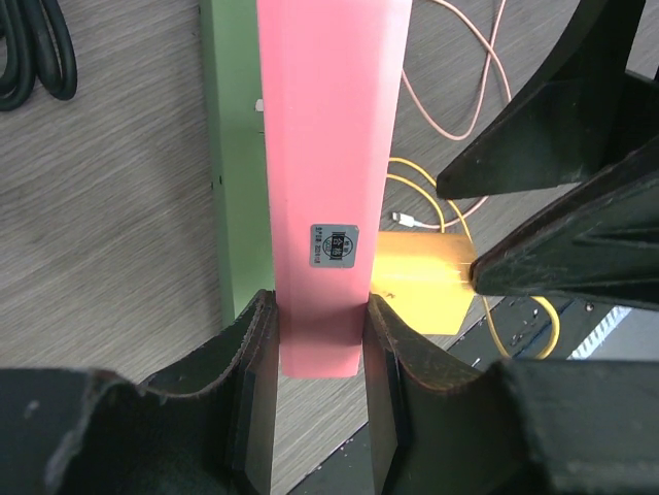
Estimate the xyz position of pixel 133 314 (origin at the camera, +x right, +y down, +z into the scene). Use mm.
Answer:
(-127, 41, 259)

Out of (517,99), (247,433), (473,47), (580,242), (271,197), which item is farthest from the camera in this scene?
(473,47)

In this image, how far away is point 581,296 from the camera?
137 mm

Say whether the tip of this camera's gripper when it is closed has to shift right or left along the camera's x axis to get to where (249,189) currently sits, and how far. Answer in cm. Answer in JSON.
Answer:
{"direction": "left", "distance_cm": 4.5}

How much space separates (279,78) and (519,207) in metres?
0.36

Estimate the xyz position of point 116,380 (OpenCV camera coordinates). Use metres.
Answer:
(-0.020, 0.012, 0.038)

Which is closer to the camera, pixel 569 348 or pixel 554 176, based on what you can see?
pixel 554 176

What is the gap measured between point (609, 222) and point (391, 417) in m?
0.09

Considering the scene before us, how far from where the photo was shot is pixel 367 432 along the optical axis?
33.2 cm

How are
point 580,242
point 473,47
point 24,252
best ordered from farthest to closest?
point 473,47
point 24,252
point 580,242

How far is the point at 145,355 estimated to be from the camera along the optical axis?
26.3 cm

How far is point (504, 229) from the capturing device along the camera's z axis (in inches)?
15.05

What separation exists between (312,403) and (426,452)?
267 millimetres

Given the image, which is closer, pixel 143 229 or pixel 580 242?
pixel 580 242

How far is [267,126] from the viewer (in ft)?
0.29

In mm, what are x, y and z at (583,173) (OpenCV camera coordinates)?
(122, -37, 193)

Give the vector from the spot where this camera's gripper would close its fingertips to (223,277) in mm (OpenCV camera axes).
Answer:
(-65, 0, 109)

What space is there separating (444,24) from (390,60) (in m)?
0.32

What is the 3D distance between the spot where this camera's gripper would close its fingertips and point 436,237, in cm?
5.0

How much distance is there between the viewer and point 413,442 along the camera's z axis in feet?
0.21

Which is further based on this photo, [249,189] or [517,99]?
[249,189]

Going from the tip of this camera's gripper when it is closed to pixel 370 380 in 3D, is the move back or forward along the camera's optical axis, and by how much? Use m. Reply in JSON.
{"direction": "back", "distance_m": 0.034}

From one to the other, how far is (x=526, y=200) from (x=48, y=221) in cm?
39.3

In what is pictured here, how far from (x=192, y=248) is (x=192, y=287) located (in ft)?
0.09

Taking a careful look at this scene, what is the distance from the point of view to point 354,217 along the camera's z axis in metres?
0.11

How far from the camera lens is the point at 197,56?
0.877ft

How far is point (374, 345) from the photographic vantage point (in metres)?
0.11
